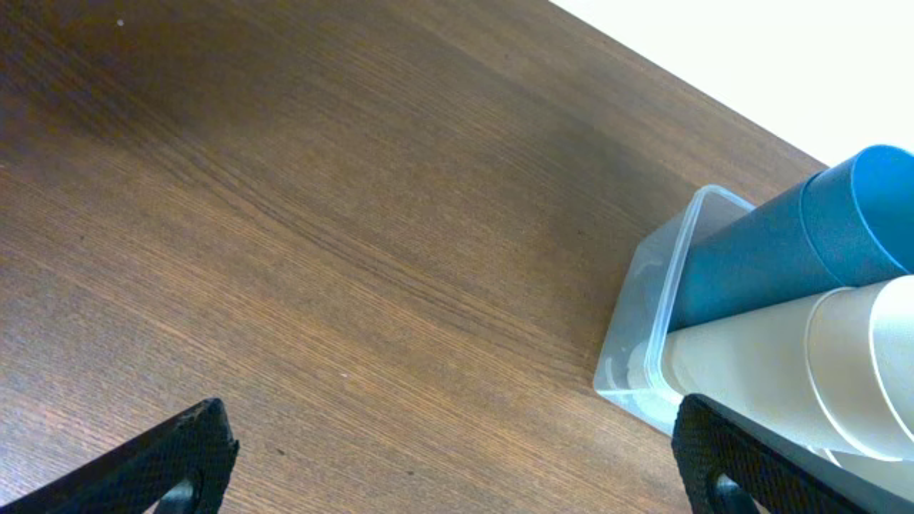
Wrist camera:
* **measured fingertip distance to the blue cup @ (823, 240) (millimeters):** 278
